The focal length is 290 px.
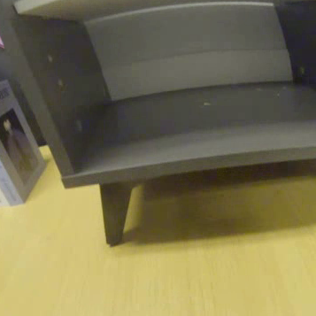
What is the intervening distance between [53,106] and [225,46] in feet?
1.234

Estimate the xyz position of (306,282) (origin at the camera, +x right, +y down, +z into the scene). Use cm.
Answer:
(16.4, 13.3, 25.0)

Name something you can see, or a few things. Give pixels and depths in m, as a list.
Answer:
- wooden table [275,282]: 0.258 m
- grey cabinet [178,70]: 0.508 m

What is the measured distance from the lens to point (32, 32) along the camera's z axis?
0.238 m

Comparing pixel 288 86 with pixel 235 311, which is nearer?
pixel 235 311

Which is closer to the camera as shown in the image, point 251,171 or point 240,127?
point 240,127

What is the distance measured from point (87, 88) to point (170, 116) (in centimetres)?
11.9

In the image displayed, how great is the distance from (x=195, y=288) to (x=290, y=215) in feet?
0.593

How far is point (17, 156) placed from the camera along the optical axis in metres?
0.530

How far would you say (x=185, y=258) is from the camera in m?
0.311

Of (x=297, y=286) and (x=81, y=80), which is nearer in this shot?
(x=297, y=286)

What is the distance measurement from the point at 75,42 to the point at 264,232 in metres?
0.380

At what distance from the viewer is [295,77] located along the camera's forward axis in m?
0.510

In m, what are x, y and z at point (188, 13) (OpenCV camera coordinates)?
(0.070, -0.301, 0.462)

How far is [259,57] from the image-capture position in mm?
502

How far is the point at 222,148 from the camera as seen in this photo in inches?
10.37

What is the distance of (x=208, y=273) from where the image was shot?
0.932ft

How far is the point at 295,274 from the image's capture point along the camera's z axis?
10.38 inches
